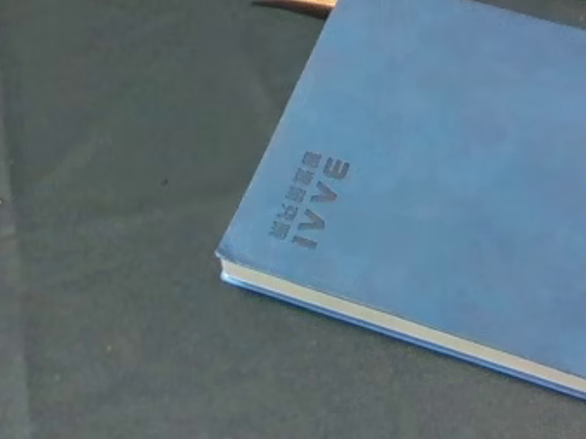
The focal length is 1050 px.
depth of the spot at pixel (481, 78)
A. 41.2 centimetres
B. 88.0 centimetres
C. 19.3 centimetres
A. 41.2 centimetres
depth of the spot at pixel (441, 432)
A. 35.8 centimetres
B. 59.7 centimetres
A. 35.8 centimetres
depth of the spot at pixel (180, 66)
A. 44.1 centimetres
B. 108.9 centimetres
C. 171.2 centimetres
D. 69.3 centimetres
A. 44.1 centimetres
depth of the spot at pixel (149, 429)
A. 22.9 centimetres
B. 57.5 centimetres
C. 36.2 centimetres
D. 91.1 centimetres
C. 36.2 centimetres
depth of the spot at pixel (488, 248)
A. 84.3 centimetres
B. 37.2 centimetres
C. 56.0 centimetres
B. 37.2 centimetres
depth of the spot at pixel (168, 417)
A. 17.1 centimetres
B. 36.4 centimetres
B. 36.4 centimetres
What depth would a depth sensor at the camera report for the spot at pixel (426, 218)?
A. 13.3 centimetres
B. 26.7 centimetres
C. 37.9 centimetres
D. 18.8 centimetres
C. 37.9 centimetres
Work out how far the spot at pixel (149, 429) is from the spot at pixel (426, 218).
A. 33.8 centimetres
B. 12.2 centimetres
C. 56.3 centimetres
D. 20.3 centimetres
B. 12.2 centimetres
